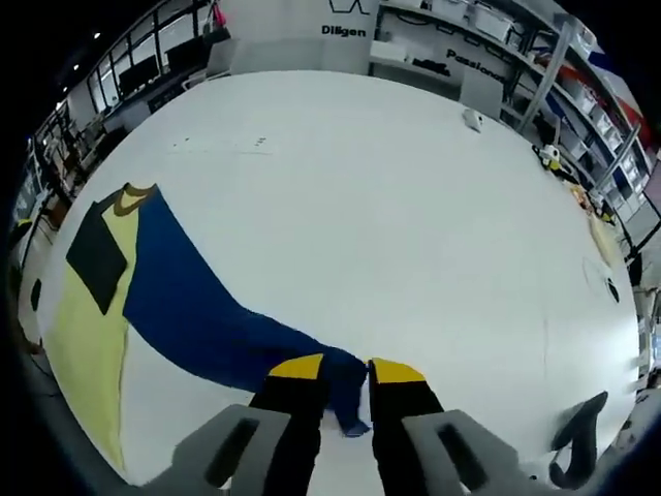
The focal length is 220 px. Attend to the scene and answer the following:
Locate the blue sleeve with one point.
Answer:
(207,310)

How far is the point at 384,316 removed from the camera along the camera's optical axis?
194 millimetres

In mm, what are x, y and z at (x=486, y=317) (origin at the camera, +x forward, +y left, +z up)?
(200, -162, -66)

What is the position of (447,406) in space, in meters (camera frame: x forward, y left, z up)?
(0.154, -0.099, -0.140)

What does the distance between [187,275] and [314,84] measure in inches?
24.51

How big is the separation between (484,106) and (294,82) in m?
1.520

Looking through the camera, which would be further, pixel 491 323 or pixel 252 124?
pixel 252 124

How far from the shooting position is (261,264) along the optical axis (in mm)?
209

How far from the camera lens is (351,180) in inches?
10.87

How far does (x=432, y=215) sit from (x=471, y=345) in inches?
6.52

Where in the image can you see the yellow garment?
(83, 320)

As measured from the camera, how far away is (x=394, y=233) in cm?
24.1

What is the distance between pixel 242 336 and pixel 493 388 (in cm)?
25.6

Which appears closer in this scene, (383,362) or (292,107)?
(383,362)

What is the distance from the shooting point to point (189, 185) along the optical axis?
10.08 inches

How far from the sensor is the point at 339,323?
0.188 m

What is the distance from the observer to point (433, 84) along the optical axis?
1.229m

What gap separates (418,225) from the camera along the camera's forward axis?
25.0cm

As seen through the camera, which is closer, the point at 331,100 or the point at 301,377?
the point at 301,377
